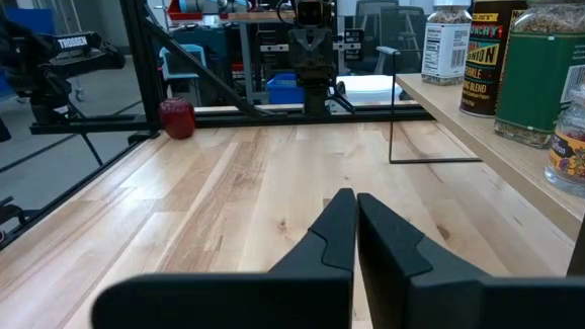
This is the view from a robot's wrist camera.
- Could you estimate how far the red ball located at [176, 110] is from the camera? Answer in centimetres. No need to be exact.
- 66 cm
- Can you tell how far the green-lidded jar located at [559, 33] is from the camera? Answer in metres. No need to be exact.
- 0.20 m
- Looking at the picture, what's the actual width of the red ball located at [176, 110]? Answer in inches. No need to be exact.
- 3 in
